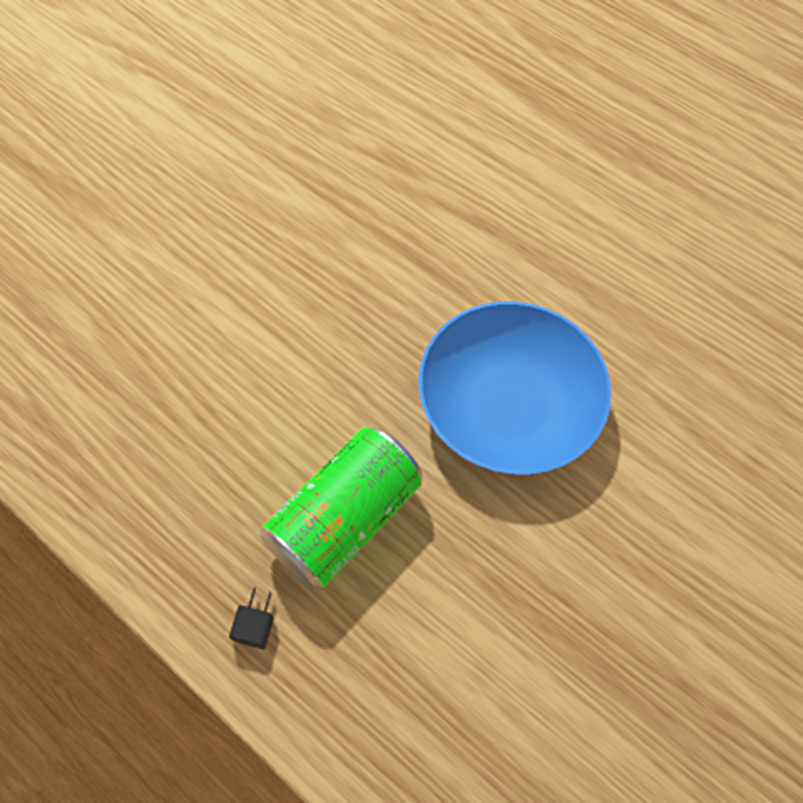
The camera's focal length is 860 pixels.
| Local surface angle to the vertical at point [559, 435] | 53 degrees |
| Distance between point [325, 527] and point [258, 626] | 0.091 meters |
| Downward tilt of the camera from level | 65 degrees |
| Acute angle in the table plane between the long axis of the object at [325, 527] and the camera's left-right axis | 48 degrees |
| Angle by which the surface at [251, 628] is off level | 1 degree |
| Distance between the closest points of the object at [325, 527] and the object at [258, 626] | 0.022 meters |
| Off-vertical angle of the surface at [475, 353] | 56 degrees |
